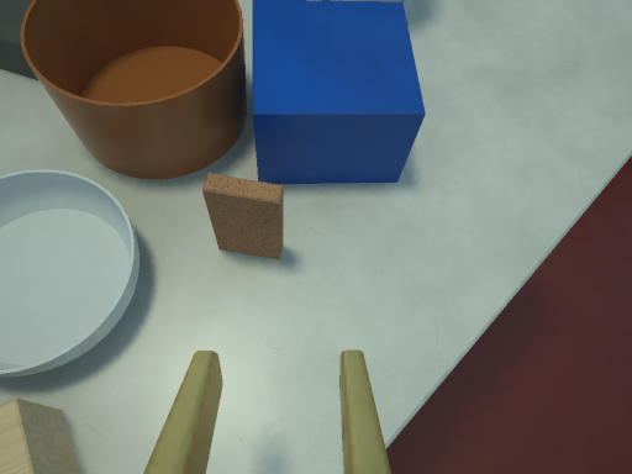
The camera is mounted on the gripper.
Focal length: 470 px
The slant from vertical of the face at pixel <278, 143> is 0°.
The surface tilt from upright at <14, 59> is 0°.
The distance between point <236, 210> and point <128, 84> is 15.1cm.
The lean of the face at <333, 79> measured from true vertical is 90°.
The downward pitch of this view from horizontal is 64°.
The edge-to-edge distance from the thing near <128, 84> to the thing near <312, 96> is 0.5cm.
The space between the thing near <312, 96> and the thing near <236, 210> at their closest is 3.7cm.
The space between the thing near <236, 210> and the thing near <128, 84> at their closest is 4.5cm.
